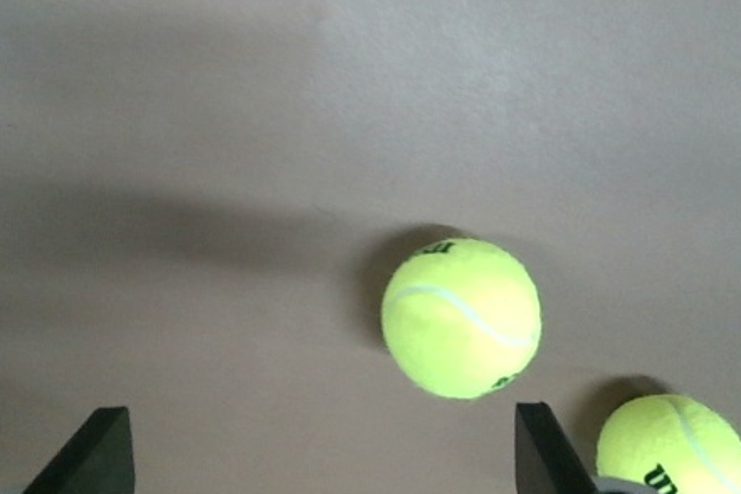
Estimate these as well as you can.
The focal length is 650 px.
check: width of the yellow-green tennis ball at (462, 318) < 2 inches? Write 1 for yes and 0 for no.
0

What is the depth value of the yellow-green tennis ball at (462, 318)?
Somewhere near 9.9 inches.

